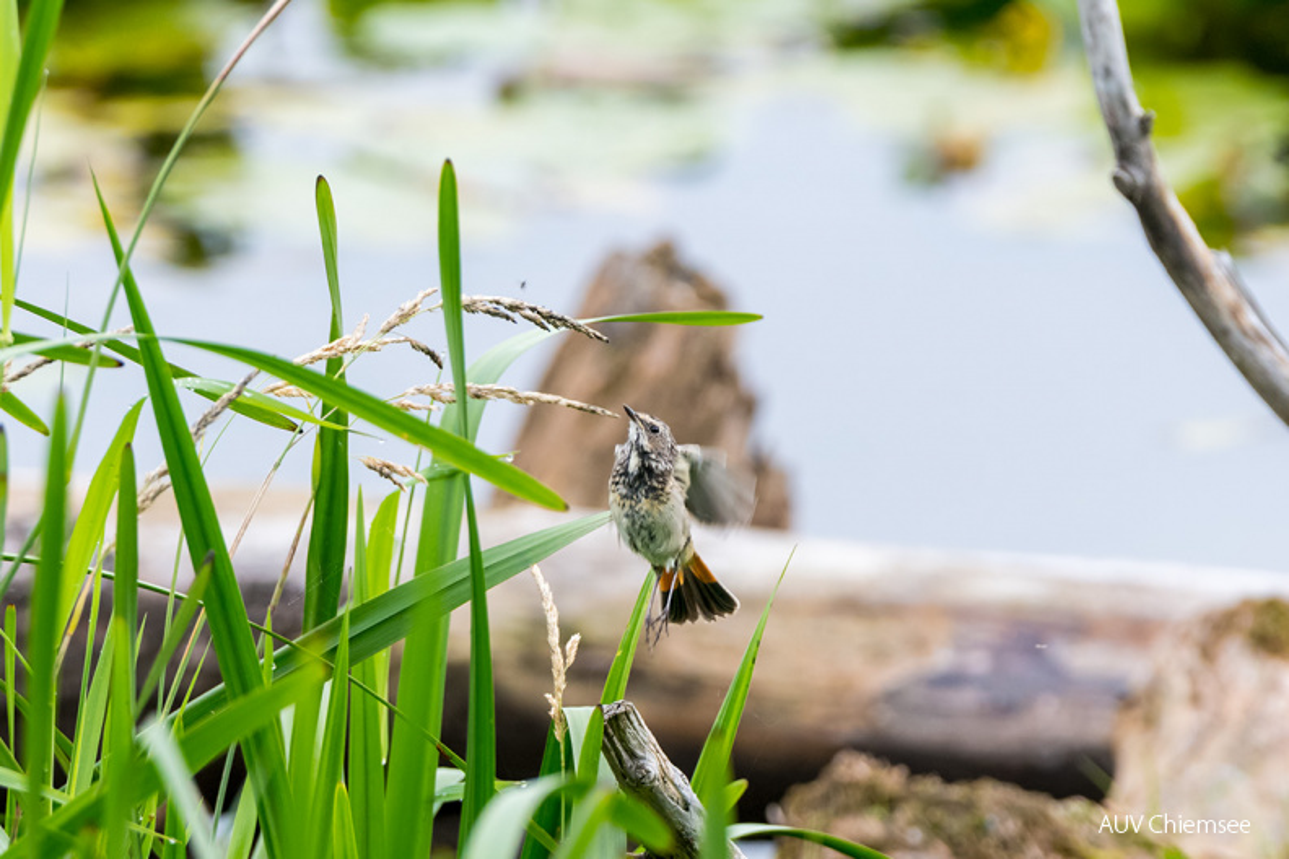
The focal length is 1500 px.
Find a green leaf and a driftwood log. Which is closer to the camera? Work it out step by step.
Green leaf: pixel (479, 586), depth: about 73.0 cm
Driftwood log: pixel (655, 780), depth: about 80.8 cm
Depths: 73.0 < 80.8
Answer: green leaf
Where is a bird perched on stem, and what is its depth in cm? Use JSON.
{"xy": [668, 513], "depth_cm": 104.7}
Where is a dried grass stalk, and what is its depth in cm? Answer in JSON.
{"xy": [493, 394], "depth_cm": 79.2}
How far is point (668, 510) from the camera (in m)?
1.048
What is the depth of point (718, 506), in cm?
100.2
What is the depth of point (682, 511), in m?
1.053
